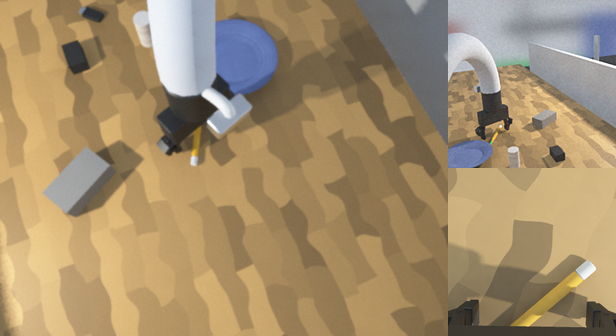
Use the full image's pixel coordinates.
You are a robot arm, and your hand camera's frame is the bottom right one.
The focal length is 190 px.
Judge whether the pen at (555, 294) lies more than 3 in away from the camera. Yes.
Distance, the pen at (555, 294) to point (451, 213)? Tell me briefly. That's roughly 4.1 in.
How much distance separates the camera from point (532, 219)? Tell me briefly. The camera is 5.9 in from point (532, 219).
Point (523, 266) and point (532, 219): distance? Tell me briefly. Somewhere around 1.5 in.
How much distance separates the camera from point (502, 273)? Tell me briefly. The camera is 6.1 in from point (502, 273).
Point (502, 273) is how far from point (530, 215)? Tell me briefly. About 2.1 in.
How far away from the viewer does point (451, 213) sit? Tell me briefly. Approximately 5.9 in.
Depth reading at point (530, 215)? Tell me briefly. Estimated at 5.9 in.
